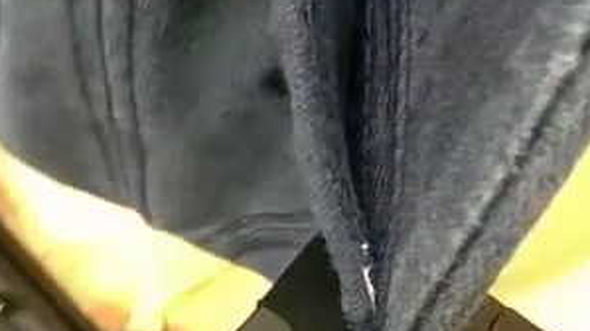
Q: From where the camera stands, is the denim at (358, 288) or the point at (109, 166) closer?
A: The denim at (358, 288).
Q: From where this photo was taken, how far away is the point at (170, 6)?
A: 15.4 cm.
Q: Kindly provide the distance between the point at (170, 6) and the denim at (358, 288).
A: 9.9 cm.
Q: how far away is the point at (56, 129) from the camera in this shot
A: 17.3 cm.
Q: Seen from the camera, which is farther off, the point at (401, 286) or the point at (127, 330)?
A: The point at (127, 330).
Q: Compute the depth of the point at (14, 2) in camera coordinates.
A: 15.5 cm.
